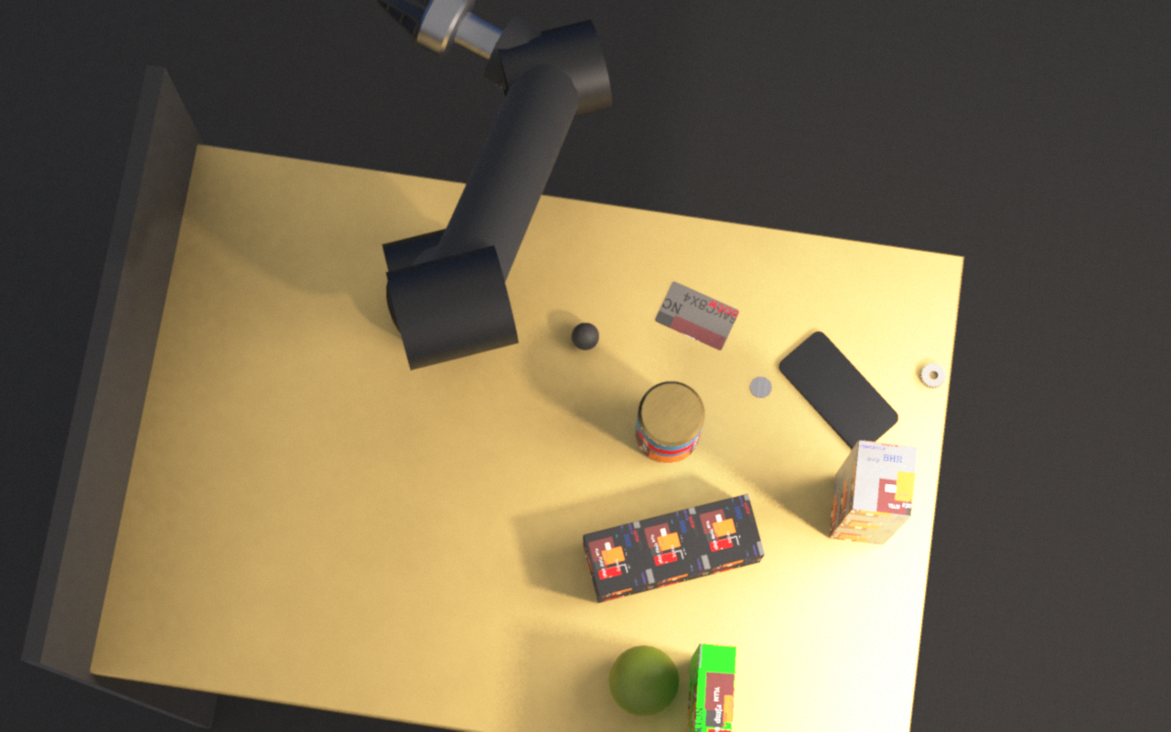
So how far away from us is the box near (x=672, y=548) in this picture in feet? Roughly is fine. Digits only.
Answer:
8
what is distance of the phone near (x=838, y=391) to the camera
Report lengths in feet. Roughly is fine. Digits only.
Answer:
8
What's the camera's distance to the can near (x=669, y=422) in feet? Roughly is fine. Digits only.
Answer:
8
